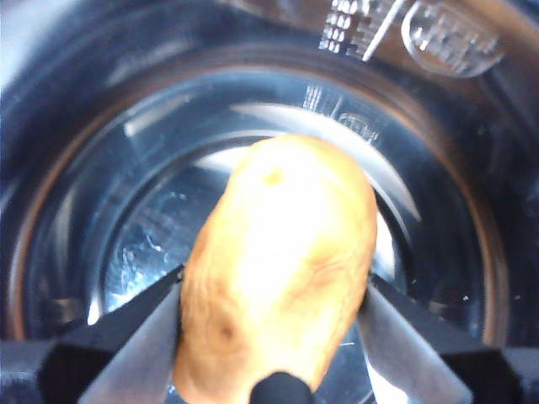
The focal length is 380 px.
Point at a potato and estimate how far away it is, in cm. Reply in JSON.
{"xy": [278, 269], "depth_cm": 9.4}
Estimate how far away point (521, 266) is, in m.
0.125
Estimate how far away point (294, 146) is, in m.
0.105
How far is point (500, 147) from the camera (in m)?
0.112
